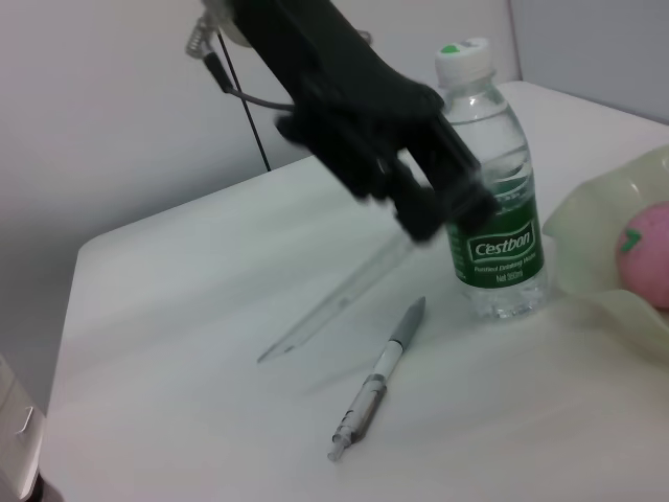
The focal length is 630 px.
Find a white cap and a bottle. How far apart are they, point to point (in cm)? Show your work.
White cap: at (463, 63), depth ≈ 35.4 cm
Bottle: at (498, 261), depth ≈ 40.2 cm
Gap in the image plane ≈ 11.6 cm
Depth gap = 40.2 - 35.4 = 4.8 cm
Total distance = sqrt(gap in the image plane^2 + depth gap^2) = sqrt(11.6^2 + 4.8^2) = 12.6 cm
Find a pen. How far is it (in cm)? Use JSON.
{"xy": [351, 429], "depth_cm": 37.1}
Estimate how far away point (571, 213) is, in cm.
42.4
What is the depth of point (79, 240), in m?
0.786
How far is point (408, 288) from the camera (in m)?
0.495
